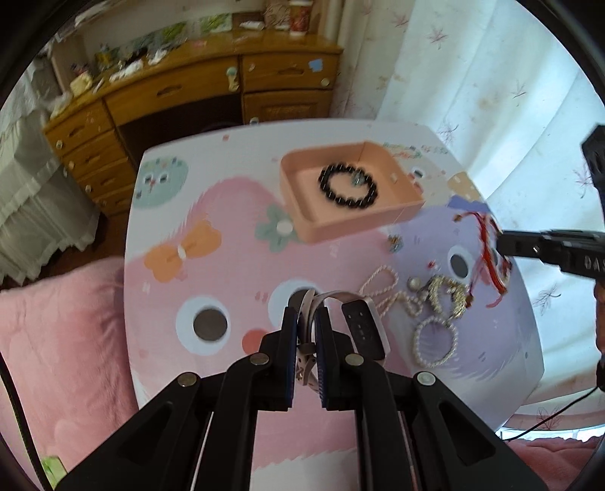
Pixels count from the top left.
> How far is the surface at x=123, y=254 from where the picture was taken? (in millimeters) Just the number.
914
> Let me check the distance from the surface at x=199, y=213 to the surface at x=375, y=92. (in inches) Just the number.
23.0
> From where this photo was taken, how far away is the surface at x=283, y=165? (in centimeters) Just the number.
30.0
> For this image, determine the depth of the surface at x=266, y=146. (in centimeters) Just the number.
36.8
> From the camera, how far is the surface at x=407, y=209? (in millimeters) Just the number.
290
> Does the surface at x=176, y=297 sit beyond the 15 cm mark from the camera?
Yes.
